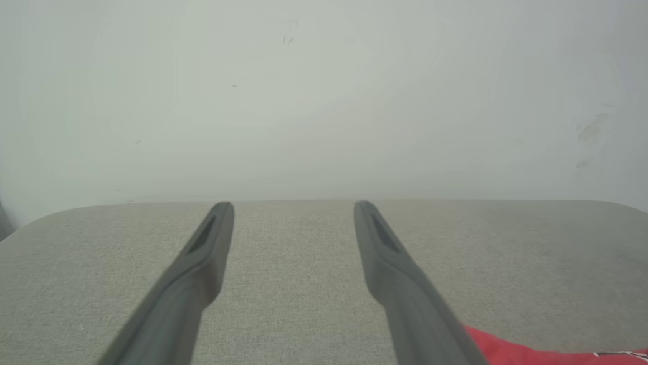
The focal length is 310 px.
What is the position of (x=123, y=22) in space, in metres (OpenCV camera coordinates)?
(-0.364, -0.291, 0.530)

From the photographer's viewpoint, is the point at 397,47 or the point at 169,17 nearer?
the point at 169,17

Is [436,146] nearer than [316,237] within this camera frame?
No

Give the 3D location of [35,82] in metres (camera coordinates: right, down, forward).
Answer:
(-0.559, -0.196, 0.544)

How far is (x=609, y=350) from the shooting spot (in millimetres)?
264

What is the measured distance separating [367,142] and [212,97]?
13.35 inches

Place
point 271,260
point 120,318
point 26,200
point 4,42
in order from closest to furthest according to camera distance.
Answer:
point 120,318 → point 271,260 → point 4,42 → point 26,200

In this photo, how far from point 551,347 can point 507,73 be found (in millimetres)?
581

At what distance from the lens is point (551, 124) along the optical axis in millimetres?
727

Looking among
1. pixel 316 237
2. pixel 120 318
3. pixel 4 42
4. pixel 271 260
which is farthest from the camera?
pixel 4 42

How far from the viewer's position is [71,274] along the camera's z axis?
30.0cm

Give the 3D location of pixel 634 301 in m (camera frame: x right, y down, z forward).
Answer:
(0.330, 0.126, 0.323)

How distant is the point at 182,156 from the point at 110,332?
0.462 m

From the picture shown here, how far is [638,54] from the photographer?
68.6cm

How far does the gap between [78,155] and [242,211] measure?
1.460 ft

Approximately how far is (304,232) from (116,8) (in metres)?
0.524

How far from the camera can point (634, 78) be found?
70.7cm

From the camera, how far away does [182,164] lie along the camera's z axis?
0.652 metres

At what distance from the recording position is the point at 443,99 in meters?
0.668

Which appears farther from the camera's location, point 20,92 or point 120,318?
point 20,92

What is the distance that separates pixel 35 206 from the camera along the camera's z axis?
65.2 cm

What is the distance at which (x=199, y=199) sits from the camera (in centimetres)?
68.7

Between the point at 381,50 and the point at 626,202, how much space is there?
2.698 feet
